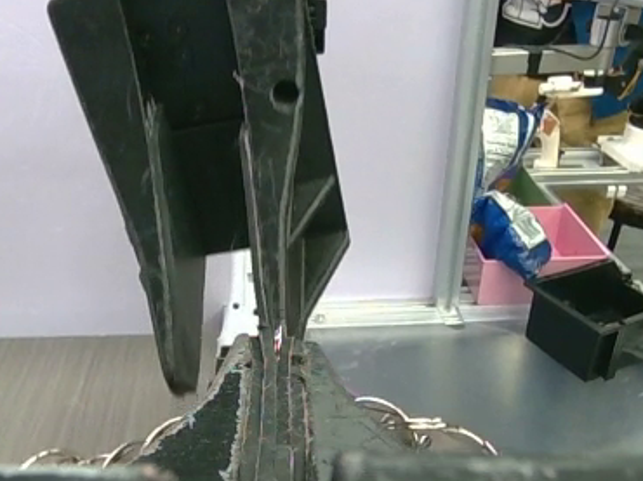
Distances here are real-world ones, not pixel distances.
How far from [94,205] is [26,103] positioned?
0.136 m

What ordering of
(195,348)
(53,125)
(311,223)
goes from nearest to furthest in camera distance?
(195,348), (311,223), (53,125)

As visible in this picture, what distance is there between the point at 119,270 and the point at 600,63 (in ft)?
2.227

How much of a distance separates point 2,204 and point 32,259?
0.077 m

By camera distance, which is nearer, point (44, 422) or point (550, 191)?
point (44, 422)

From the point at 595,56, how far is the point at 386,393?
52.3cm

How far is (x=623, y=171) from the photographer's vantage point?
4.126ft

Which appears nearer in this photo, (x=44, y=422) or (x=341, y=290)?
(x=44, y=422)

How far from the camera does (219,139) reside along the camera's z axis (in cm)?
22.7

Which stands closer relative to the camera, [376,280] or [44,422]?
[44,422]

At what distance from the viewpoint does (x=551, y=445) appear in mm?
676

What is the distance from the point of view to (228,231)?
245 millimetres

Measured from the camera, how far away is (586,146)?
4.389 feet

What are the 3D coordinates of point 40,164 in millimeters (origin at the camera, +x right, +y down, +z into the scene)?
(-321, -87, 770)

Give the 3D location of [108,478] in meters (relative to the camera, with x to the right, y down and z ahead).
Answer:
(-0.011, 0.012, 0.034)

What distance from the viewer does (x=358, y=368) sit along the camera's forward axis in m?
0.786

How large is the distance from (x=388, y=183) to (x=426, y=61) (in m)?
0.149

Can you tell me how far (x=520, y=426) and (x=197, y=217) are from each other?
561 mm

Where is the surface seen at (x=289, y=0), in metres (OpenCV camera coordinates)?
(-0.009, -0.067, 0.195)

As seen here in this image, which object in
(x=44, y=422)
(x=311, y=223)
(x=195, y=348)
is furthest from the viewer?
(x=44, y=422)

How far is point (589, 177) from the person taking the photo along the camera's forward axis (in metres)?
1.257

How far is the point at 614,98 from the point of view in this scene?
4.218 feet

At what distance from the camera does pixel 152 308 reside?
0.186 meters
